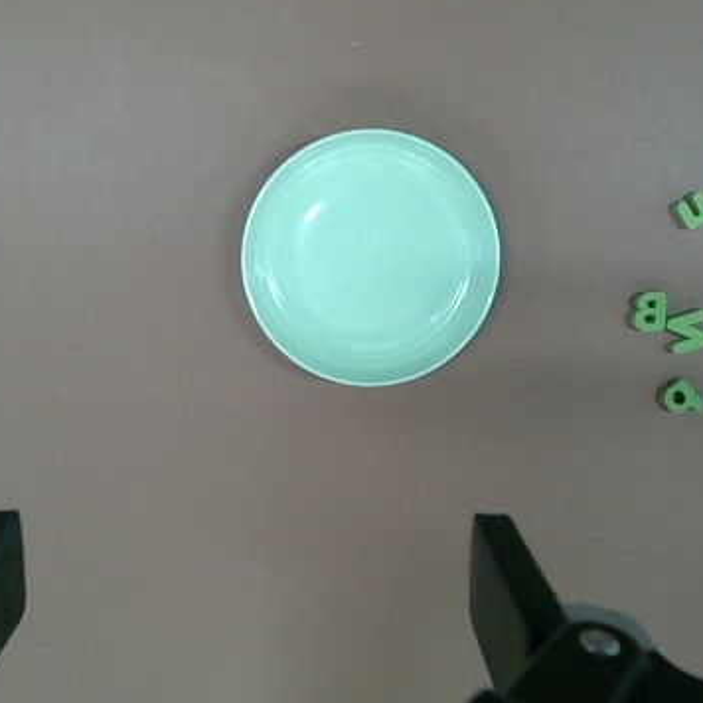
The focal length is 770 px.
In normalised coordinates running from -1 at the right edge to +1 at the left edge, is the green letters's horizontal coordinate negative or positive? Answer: negative
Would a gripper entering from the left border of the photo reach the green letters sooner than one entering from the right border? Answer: no
